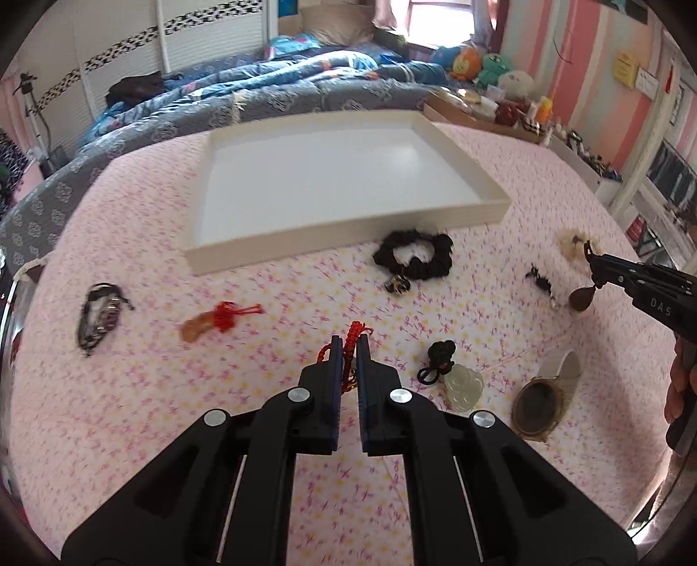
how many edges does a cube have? A cube has 12 edges.
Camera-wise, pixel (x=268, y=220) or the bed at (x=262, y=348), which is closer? the bed at (x=262, y=348)
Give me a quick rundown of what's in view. A white open tray sits on a pink flowered surface, with small accessories such as a wristwatch, a black beaded band and red-corded trinkets laid out in front of it. A black two-finger gripper reaches in from the bottom, and another black tool is held by a hand at the right. Behind are a bed with blue and grey bedding, some plush toys and a striped wall.
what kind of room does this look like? A bedroom
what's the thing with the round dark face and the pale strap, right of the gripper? It looks like a wristwatch.
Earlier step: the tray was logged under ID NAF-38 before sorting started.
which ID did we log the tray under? NAF-38
